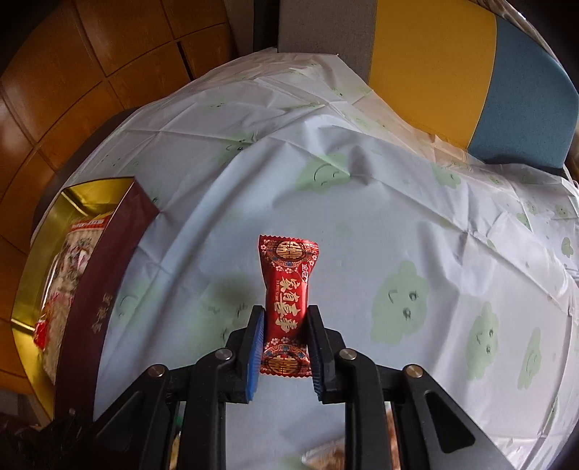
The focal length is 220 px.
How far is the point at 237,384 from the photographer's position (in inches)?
2.55

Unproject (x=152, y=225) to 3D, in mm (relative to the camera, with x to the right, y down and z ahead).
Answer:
(-138, -28, 204)

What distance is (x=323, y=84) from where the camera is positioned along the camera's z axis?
14.84 inches

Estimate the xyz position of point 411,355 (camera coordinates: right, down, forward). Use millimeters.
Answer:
(91, 74, 128)

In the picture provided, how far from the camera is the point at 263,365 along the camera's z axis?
102mm

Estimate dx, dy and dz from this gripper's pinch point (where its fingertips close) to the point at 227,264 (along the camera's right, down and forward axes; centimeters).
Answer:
(-4.5, -2.7, 3.8)

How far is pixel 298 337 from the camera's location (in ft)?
0.339

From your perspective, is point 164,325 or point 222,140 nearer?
point 164,325

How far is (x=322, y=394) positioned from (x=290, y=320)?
0.046 metres

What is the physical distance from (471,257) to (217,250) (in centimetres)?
22.5

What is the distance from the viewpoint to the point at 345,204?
18.3 centimetres

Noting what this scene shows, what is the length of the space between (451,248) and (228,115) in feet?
1.119

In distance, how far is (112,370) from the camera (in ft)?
0.465

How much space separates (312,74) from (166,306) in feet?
1.736

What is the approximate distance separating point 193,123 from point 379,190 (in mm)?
305

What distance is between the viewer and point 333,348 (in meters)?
0.081

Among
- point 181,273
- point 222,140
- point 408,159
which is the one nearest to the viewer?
point 181,273

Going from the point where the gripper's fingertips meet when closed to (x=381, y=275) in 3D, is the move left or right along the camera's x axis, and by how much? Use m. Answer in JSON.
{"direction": "right", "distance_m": 0.072}

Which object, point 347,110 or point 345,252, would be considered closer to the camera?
point 345,252

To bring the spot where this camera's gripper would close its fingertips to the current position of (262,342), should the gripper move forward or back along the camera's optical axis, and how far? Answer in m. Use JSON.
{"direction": "back", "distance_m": 0.028}

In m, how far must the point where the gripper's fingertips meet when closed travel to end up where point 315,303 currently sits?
0.032

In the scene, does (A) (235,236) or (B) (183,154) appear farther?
(B) (183,154)

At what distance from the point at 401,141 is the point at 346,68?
1.002 ft

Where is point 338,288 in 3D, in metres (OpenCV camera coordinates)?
(0.039, 0.026, 0.156)

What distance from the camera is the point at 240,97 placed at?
0.315m

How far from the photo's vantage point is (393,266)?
0.520 feet

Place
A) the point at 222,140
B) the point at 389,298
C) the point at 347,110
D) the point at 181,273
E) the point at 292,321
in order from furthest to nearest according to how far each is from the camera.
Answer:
the point at 347,110, the point at 222,140, the point at 181,273, the point at 389,298, the point at 292,321
